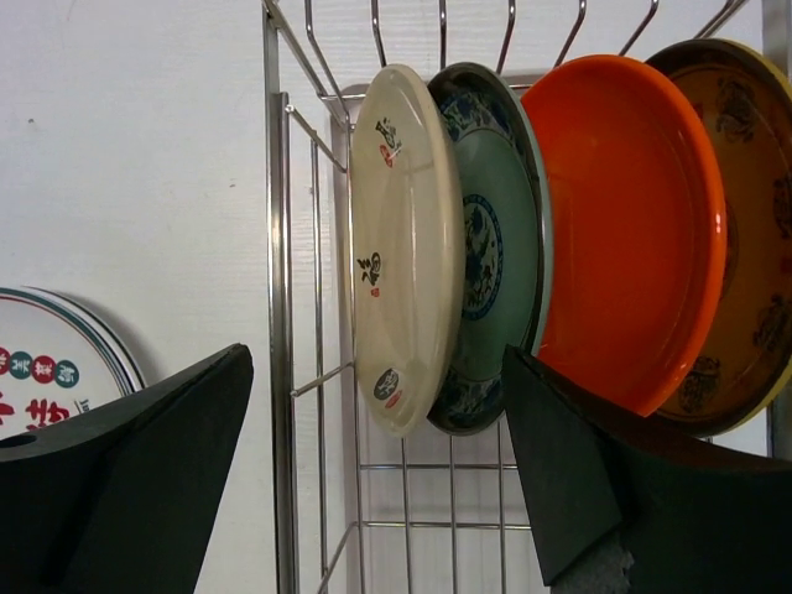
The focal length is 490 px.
Question: Left or right: which way must the jaws travel to line up with the plain red-orange plate @ (x=636, y=188)? Answer in a sentence.
Answer: From the hand's current position, the plain red-orange plate @ (x=636, y=188) is to the right.

Question: nearest to the jaws — the yellow-brown patterned plate @ (x=740, y=95) or the cream plate @ (x=408, y=222)? Answer in a sentence.
Answer: Considering the yellow-brown patterned plate @ (x=740, y=95) and the cream plate @ (x=408, y=222), the one nearest the gripper tips turns out to be the cream plate.

Question: Is the TCP nearer the teal patterned plate @ (x=499, y=160) or the dish rack @ (x=458, y=458)? Answer in a sentence.
Answer: For the teal patterned plate @ (x=499, y=160) versus the dish rack @ (x=458, y=458), the item nearer the tool tip is the teal patterned plate.

